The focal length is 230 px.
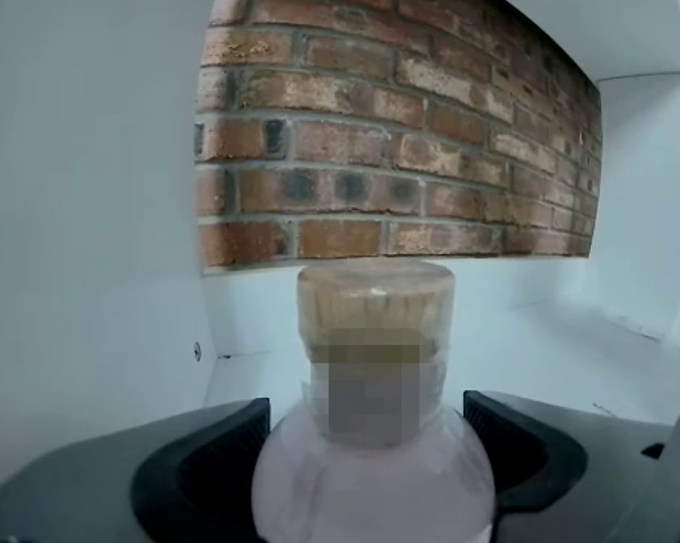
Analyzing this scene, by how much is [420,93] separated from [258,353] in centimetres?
37.7

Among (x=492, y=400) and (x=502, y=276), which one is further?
(x=502, y=276)

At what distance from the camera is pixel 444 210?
31.5 cm

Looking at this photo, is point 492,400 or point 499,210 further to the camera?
point 499,210

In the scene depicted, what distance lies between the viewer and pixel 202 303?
0.598 ft

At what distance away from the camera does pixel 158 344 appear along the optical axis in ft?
0.337

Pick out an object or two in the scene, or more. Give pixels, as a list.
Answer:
- small bottle (370,511)

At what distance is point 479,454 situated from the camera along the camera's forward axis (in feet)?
0.199

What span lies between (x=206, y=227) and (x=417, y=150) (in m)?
0.281

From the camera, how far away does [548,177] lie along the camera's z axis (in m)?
0.356

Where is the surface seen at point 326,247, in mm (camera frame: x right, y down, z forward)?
(-17, -31, 288)

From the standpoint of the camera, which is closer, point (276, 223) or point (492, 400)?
point (492, 400)

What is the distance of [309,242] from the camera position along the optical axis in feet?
0.924

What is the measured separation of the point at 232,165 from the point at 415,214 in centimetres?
23.8

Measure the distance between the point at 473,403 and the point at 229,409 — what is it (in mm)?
103

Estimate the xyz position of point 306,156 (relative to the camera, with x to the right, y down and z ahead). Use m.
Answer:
(-0.040, -0.134, 0.254)

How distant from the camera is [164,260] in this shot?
0.122 metres

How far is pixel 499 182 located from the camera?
32.7cm
